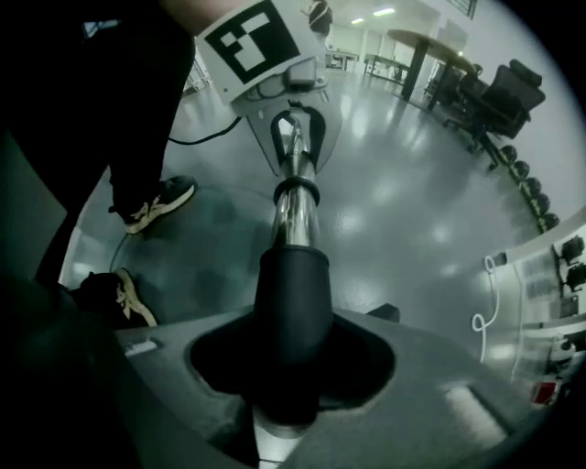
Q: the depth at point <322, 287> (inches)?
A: 3.7 in
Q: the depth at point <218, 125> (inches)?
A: 22.0 in
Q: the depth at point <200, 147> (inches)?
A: 18.9 in
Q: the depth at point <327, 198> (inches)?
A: 13.4 in
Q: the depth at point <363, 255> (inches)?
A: 11.0 in
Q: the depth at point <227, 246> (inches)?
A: 11.9 in
